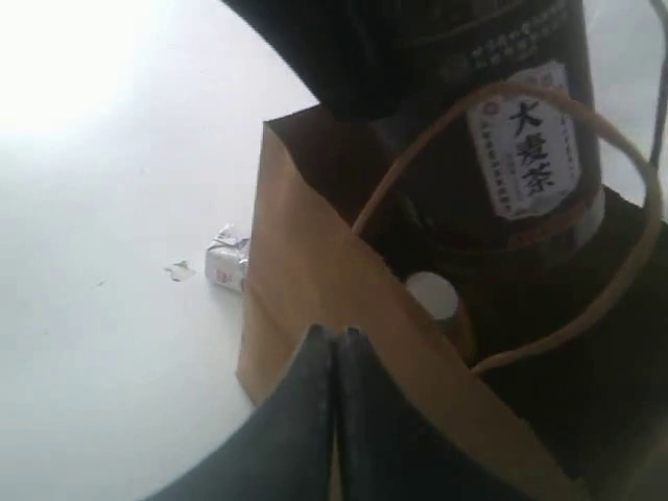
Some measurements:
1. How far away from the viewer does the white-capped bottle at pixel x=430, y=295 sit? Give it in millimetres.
333 millimetres
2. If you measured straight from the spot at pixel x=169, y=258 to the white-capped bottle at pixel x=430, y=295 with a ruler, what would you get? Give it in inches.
11.2 inches
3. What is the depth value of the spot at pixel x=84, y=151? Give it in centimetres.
58.4 centimetres
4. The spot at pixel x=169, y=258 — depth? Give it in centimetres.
50.8 centimetres
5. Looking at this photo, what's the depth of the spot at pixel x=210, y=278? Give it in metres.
0.490 metres
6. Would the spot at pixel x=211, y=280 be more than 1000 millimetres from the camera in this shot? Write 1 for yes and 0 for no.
0
